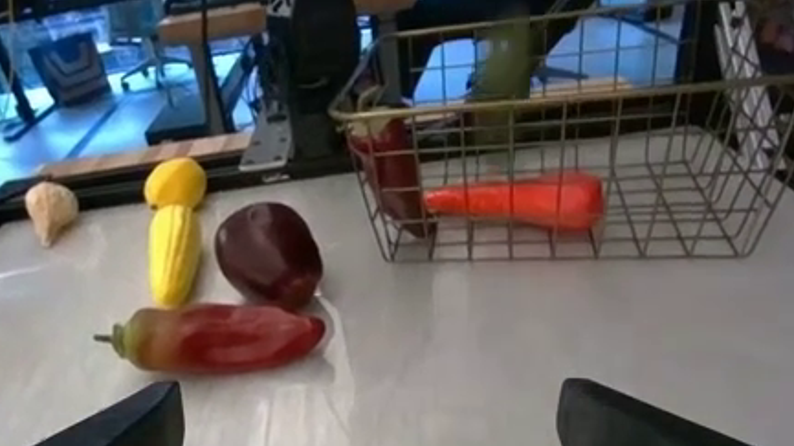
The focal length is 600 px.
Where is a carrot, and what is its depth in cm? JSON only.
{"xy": [556, 200], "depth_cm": 40.2}
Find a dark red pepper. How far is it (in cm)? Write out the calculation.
Location: (206, 338)
Opposite edges: (96, 339), (321, 339)
Size in the image = 321 - 96 = 225 px
Actual size ≈ 14.0 cm
Distance from the camera = focal length · actual size / size in the image = 600 · 14.0 / 225 = 37.3 cm
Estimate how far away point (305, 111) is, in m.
0.58
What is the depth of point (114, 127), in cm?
348.2
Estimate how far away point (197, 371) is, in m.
0.37
